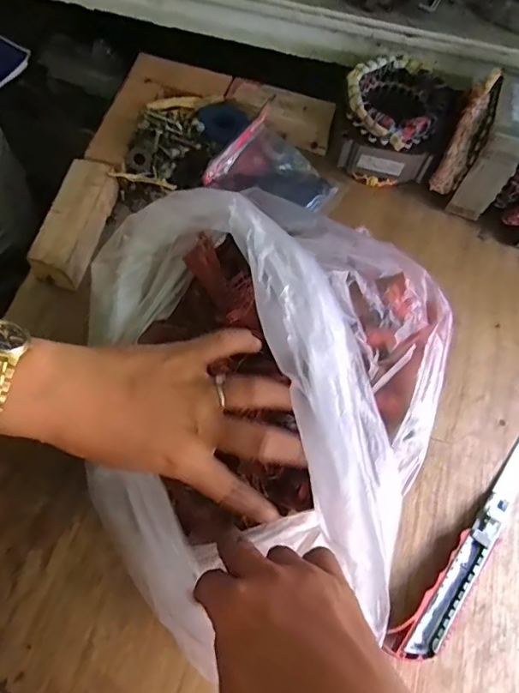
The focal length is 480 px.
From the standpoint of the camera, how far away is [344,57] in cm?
52.0

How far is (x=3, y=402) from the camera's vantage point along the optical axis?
236 mm

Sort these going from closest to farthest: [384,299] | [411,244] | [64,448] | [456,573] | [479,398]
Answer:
[64,448]
[384,299]
[456,573]
[479,398]
[411,244]

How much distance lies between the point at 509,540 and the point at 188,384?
0.956 ft

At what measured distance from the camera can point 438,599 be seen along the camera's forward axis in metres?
0.35

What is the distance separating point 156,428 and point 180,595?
0.11 metres

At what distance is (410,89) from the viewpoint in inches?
19.29

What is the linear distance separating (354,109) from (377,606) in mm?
413

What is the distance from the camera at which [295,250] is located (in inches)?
11.11

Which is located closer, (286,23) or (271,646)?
(271,646)

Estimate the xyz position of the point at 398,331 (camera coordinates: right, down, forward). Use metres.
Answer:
(0.093, -0.010, 0.321)

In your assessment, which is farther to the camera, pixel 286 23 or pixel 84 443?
pixel 286 23

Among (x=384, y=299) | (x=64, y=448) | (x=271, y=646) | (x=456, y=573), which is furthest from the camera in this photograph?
(x=456, y=573)

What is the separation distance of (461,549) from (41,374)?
32.6 cm

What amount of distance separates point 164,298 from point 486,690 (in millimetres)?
363

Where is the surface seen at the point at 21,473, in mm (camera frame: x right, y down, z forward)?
(-186, 99, 376)

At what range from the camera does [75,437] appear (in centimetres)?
25.9

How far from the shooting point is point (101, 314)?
1.092ft

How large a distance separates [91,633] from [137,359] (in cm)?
21.1

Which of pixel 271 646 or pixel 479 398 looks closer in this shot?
pixel 271 646

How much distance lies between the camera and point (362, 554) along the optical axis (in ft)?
0.86

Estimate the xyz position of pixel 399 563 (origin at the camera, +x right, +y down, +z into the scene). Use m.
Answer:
(0.108, 0.167, 0.371)

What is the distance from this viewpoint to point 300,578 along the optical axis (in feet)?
0.82
